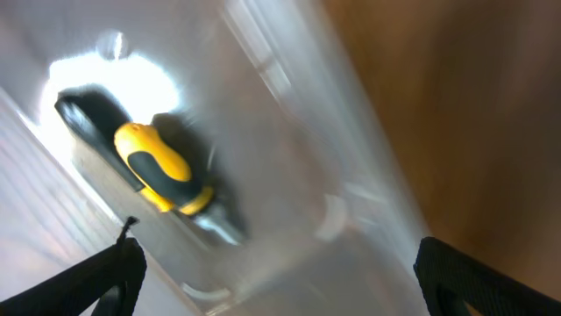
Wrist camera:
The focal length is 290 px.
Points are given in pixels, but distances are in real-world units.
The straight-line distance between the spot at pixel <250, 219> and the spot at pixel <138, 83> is 13.3cm.
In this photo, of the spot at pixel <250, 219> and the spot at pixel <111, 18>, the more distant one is the spot at pixel <250, 219>.
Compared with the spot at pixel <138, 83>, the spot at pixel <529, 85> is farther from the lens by 3.4cm.
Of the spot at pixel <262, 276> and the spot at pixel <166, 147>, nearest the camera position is the spot at pixel <166, 147>.
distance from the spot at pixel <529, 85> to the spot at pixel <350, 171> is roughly 16.7cm
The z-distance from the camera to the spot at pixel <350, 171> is 23.6cm.
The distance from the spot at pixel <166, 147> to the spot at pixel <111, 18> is 9.4cm.
